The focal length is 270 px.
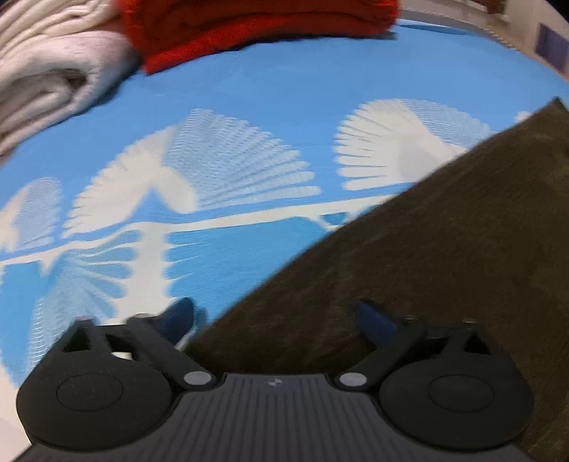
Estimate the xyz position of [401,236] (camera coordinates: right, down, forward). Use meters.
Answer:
(0.081, 0.000, 0.161)

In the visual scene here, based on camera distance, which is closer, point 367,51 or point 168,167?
point 168,167

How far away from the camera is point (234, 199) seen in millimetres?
208

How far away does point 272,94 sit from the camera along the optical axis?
0.298 m

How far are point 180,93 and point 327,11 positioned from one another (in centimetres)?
33.8

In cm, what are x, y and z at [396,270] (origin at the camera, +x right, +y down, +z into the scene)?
(7.3, 2.1, 15.0)

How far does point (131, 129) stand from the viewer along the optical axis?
0.989ft

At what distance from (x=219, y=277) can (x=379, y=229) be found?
11.1cm

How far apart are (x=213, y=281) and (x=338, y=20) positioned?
1.787ft

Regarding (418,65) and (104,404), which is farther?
(418,65)

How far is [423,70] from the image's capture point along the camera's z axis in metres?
0.332

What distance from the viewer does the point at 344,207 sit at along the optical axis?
19.5 centimetres

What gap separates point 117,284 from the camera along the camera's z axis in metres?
0.175

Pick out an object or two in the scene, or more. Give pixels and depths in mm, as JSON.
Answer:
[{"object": "red blanket", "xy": [256, 25], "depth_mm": 387}]

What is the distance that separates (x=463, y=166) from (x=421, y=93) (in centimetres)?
16.9

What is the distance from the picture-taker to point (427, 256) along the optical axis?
5.98 inches

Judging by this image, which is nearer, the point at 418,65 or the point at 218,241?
the point at 218,241

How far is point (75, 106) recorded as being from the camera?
0.375 meters
